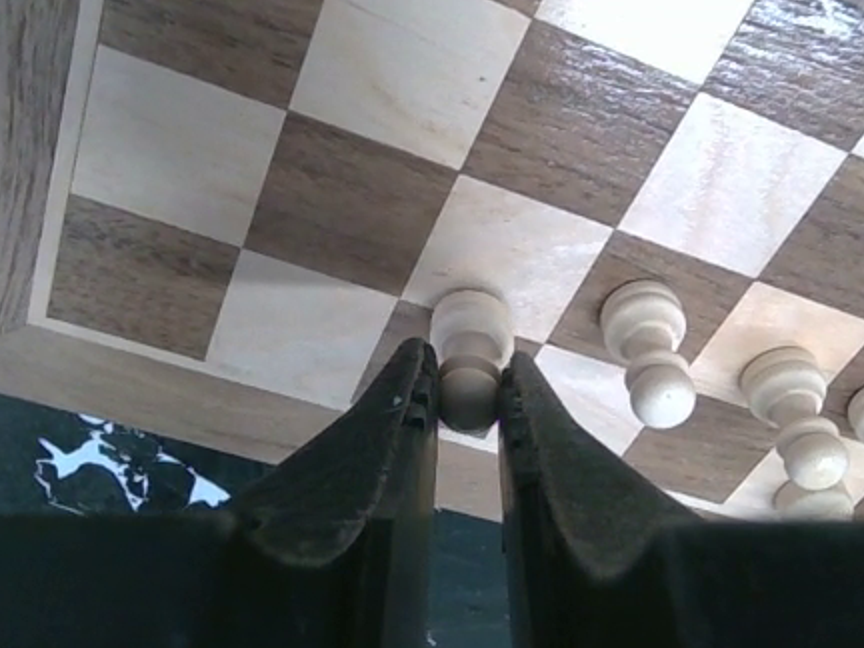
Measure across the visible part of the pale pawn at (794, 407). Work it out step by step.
Real size ≈ 2.9 cm
Edge pixels: (767, 352), (833, 484)
Size in the image = √((833 − 767)² + (484 − 352)²) = 148 px
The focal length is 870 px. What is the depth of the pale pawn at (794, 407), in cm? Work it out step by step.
Distance from the camera = focal length × real size ÷ size in the image = 870 × 2.9 ÷ 148 = 17.0 cm
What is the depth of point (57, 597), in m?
0.031
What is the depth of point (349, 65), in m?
0.137
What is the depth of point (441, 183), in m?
0.150
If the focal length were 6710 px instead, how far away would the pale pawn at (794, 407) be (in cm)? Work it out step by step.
Distance from the camera = focal length × real size ÷ size in the image = 6710 × 2.9 ÷ 148 = 131.5 cm
